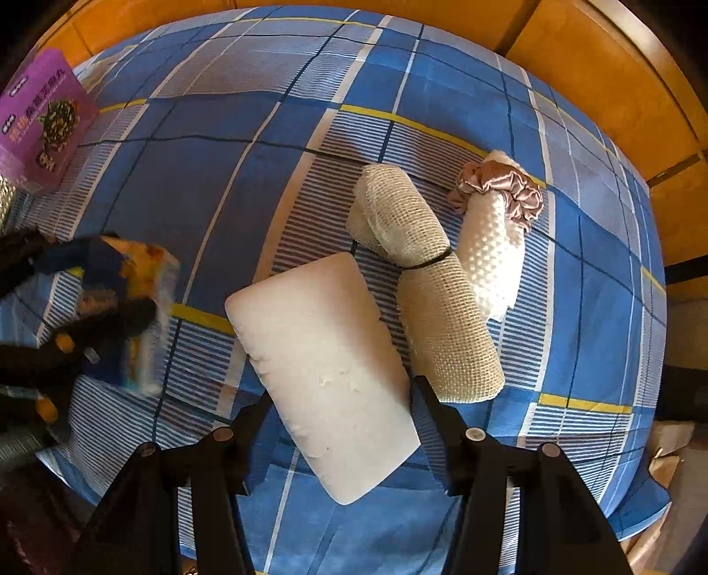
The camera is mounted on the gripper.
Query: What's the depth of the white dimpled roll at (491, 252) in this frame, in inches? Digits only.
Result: 4.4
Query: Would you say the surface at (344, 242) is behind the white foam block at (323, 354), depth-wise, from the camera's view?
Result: Yes
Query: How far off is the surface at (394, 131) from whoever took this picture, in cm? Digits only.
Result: 14.9
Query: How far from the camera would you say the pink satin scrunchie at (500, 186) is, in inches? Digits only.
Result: 4.3
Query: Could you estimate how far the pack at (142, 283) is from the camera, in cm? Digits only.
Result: 9.8
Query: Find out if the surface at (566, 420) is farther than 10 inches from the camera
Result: No
